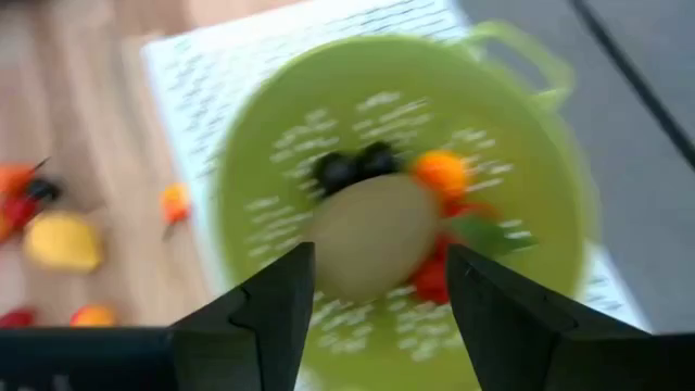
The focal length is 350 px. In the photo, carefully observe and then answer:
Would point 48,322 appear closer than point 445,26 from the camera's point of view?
No

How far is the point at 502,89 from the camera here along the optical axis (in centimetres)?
16.7

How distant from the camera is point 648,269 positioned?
122.6cm

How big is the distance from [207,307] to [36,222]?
32.3 cm

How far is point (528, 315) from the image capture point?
0.213 ft

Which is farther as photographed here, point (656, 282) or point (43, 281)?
point (656, 282)

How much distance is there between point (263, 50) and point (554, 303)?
0.23 metres

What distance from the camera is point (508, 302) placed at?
0.07 meters

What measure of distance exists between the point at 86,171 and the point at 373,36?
0.32m

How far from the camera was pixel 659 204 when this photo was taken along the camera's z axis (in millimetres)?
1306

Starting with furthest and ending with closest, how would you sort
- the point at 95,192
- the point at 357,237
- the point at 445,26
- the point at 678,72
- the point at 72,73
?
the point at 678,72, the point at 72,73, the point at 95,192, the point at 445,26, the point at 357,237

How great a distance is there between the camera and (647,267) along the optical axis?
4.030ft

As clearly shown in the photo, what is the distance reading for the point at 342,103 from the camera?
17.9 centimetres

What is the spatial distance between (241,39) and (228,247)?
0.16m

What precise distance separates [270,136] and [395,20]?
0.496 ft

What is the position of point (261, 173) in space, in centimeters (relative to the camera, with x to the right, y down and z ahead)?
(-4.0, -1.1, 16.4)

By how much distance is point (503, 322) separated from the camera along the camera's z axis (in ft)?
0.24

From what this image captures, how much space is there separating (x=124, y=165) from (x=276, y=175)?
253 mm

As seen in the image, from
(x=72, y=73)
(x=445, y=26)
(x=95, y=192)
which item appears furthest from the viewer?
(x=72, y=73)

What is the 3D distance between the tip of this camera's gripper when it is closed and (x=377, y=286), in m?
0.05

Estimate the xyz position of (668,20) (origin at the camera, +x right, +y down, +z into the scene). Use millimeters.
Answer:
(1445, -796, 1587)

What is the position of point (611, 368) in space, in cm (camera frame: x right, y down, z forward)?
(3.6, 2.3, 4.7)

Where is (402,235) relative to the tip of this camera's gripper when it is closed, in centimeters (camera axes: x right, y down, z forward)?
(1.3, -0.2, 4.4)

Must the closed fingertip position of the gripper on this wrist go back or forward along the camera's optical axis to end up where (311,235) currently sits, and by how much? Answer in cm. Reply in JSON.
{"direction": "forward", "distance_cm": 4.1}

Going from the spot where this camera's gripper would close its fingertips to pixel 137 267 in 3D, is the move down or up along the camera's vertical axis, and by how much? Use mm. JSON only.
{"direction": "down", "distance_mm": 46}

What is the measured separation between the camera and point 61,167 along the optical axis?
13.36 inches

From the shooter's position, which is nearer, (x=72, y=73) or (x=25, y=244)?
(x=25, y=244)
